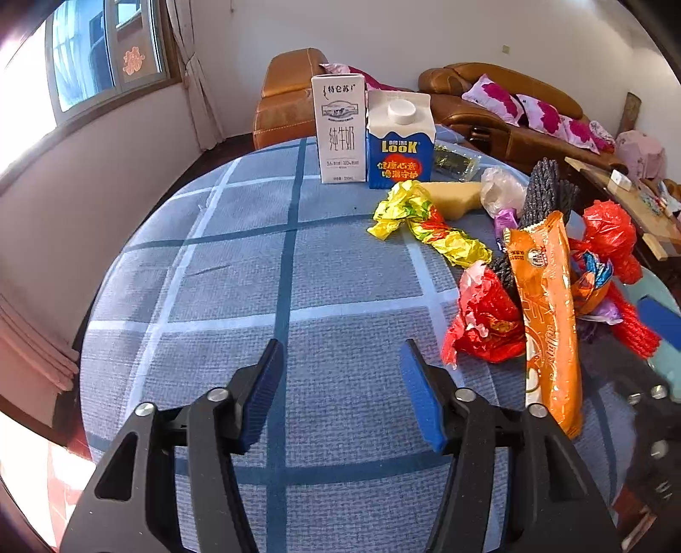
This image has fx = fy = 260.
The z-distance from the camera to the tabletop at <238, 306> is 18.2 centimeters.
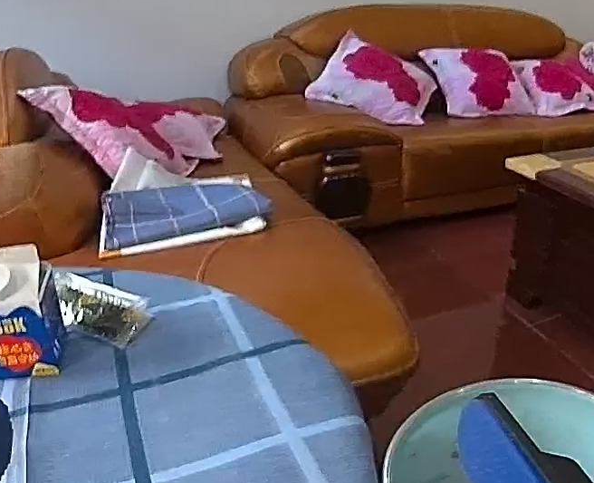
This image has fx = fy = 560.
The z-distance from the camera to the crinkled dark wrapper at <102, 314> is 50.1 centimeters.
